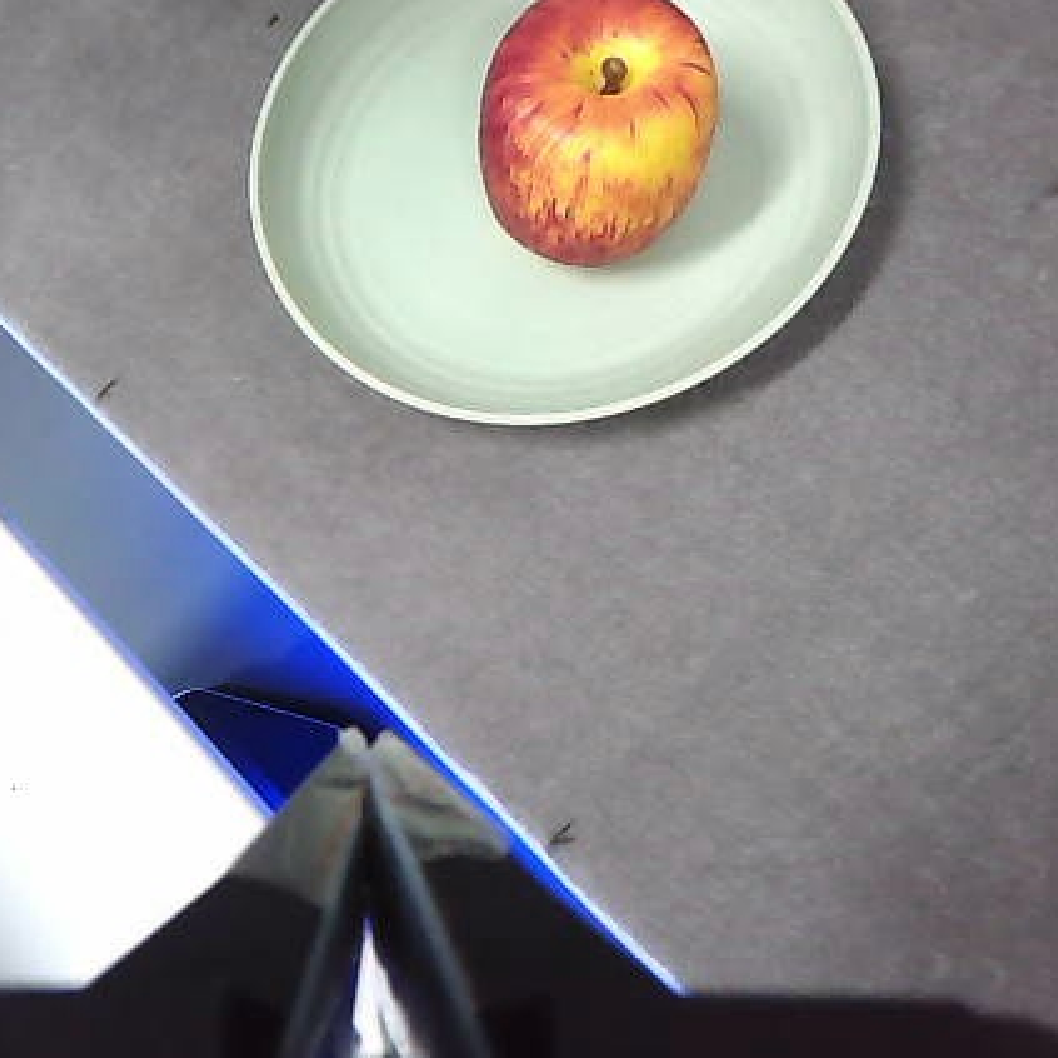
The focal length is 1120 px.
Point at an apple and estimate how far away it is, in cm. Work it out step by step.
Location: (599, 121)
Edges: (481, 125), (716, 125)
Size in the image = 716 - 481 = 235 px
True size ≈ 6.6 cm
Distance = focal length · true size / size in the image = 1120 · 6.6 / 235 = 31.5 cm
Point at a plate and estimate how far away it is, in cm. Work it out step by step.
Location: (401, 236)
Edges: (248, 192), (869, 192)
Size in the image = 869 - 248 = 621 px
True size ≈ 19.7 cm
Distance = focal length · true size / size in the image = 1120 · 19.7 / 621 = 35.5 cm
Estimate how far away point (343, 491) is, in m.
0.37
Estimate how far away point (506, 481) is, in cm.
36.1
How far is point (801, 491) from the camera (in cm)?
33.9
